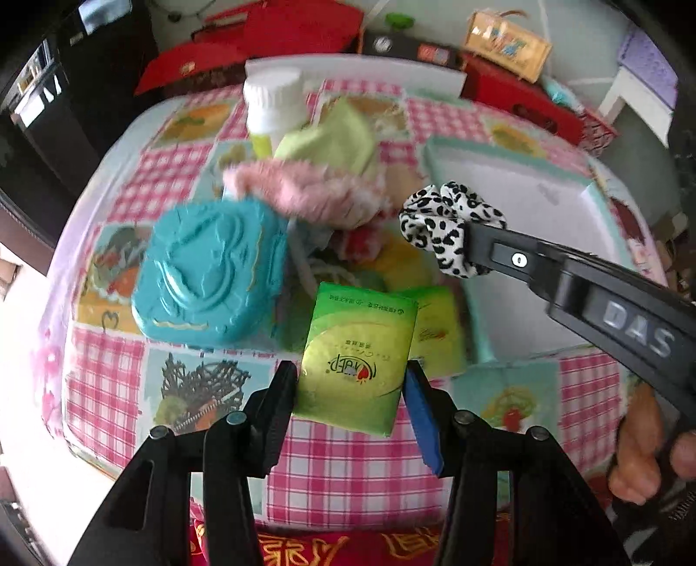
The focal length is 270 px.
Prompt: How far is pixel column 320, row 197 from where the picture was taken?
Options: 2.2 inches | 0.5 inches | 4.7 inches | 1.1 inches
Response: 4.7 inches

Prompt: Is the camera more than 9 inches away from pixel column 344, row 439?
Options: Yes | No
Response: No

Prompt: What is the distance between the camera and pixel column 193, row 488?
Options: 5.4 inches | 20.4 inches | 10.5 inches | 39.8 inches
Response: 5.4 inches

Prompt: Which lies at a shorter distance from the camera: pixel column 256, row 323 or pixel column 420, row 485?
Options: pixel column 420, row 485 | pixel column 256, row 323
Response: pixel column 256, row 323

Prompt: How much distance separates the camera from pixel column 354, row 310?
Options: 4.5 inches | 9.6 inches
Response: 4.5 inches

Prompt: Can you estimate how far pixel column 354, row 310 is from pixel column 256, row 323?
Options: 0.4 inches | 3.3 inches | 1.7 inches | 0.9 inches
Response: 1.7 inches

